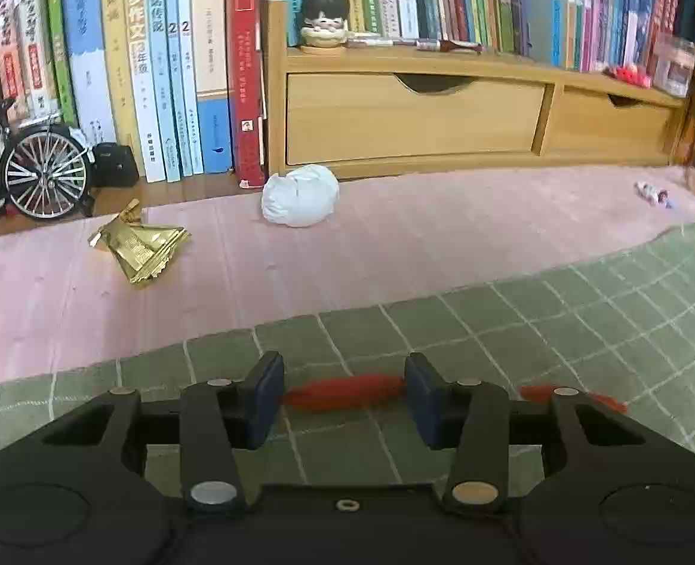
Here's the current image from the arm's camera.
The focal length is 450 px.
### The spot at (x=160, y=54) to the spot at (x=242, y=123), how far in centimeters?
About 7.8 cm

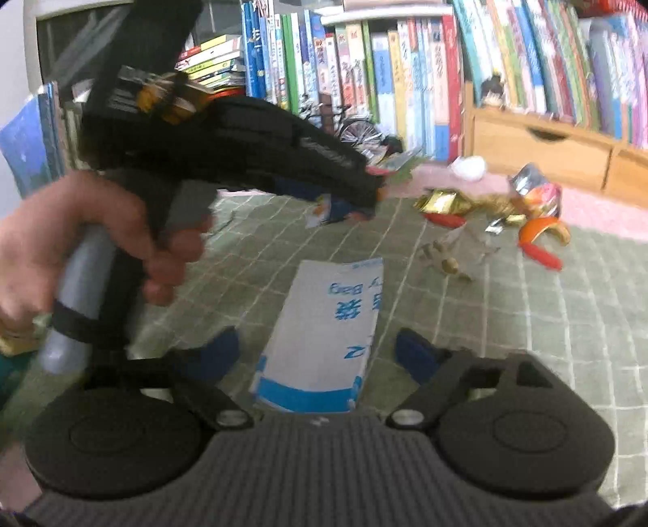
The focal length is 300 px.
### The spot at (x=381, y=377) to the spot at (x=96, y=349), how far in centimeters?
About 14.2 cm

